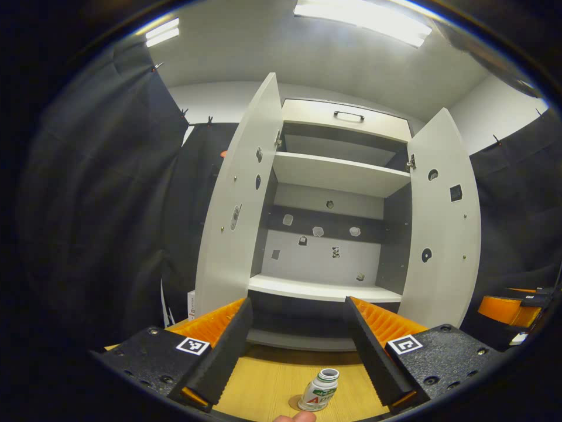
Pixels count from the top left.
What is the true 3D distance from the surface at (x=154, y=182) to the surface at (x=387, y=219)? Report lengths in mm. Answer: 1171 mm.
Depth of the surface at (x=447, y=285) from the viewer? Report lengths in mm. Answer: 244 mm.
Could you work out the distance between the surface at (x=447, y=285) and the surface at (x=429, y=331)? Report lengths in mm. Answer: 346 mm.
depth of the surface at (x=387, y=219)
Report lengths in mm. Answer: 689 mm.
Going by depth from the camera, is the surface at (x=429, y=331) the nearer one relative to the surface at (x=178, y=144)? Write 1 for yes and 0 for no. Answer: 1
